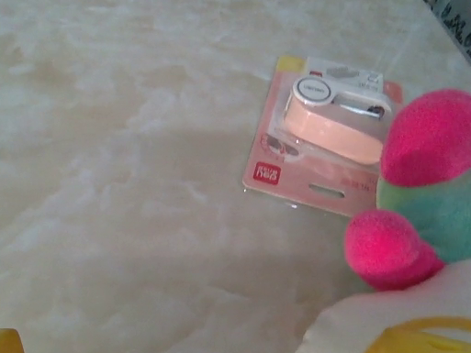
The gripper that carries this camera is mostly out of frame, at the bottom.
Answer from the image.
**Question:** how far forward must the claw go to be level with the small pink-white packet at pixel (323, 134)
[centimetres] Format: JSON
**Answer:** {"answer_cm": 14.9}

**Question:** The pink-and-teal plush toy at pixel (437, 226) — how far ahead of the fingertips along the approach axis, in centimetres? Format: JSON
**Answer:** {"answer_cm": 5.8}

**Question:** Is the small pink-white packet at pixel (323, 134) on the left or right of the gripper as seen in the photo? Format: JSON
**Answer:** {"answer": "right"}

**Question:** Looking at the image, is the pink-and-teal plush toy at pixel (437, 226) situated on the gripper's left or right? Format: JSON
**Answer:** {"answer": "right"}

